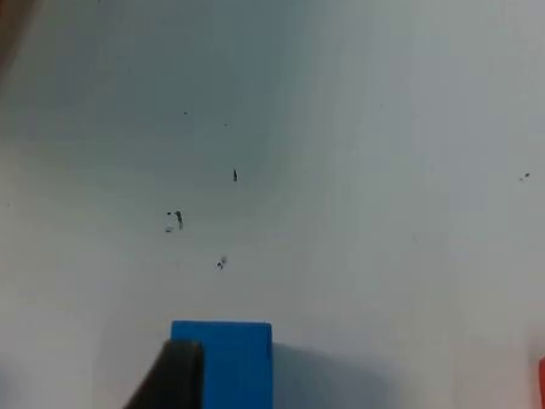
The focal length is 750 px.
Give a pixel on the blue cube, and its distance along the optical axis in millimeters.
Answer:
(230,375), 352 millimeters

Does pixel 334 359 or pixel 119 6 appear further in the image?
pixel 119 6

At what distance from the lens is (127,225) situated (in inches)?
17.20

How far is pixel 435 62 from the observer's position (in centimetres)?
47.1

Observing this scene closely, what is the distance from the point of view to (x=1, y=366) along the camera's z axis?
1.339ft

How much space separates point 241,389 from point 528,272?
0.175 metres

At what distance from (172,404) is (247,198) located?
35.0 cm

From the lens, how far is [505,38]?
1.560ft

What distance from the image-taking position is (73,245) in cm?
43.3

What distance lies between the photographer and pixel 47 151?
1.500 feet

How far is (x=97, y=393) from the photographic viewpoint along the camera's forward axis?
1.315 feet

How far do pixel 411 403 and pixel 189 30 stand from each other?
26.8 centimetres

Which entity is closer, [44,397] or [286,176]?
[44,397]

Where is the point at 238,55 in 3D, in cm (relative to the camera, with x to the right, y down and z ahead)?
(-2.2, -9.6, 47.9)

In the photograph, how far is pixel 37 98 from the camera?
47.2 cm

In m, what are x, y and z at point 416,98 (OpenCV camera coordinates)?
(0.088, -0.064, 0.462)

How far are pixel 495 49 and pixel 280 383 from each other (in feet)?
0.800

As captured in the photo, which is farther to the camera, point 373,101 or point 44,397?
point 373,101
